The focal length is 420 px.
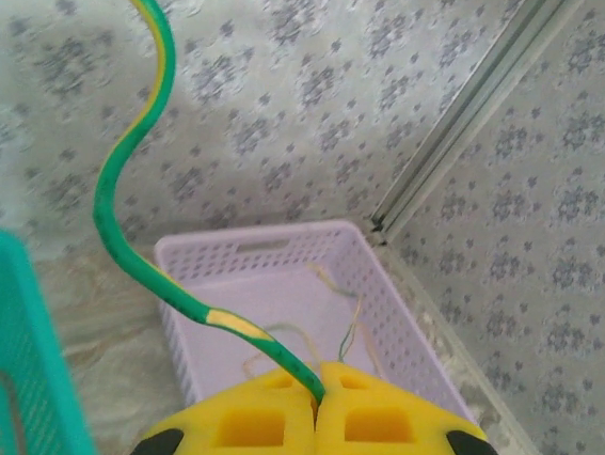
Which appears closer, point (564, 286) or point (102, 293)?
point (102, 293)

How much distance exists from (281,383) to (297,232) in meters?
0.420

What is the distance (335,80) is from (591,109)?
29.8 cm

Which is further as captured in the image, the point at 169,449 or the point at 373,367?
the point at 373,367

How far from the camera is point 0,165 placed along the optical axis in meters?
0.341

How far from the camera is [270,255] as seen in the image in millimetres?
513

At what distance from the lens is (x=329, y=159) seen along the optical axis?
547mm

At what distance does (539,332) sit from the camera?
1.819 ft

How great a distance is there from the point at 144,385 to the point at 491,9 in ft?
1.787

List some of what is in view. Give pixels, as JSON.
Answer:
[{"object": "green-yellow cable", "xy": [101, 202]}]

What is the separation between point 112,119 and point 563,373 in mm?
603

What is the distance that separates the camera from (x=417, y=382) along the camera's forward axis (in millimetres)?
467

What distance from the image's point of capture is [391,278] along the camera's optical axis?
2.061 ft

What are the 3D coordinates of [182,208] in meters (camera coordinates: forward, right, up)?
(0.486, -0.138, 0.022)

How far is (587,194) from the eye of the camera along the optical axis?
48.6cm

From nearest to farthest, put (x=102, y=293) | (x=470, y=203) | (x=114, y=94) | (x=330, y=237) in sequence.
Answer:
(x=114, y=94), (x=102, y=293), (x=330, y=237), (x=470, y=203)

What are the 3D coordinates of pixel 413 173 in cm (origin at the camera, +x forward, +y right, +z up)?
(65.6, 17.4, 8.5)

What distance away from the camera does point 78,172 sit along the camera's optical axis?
381 mm
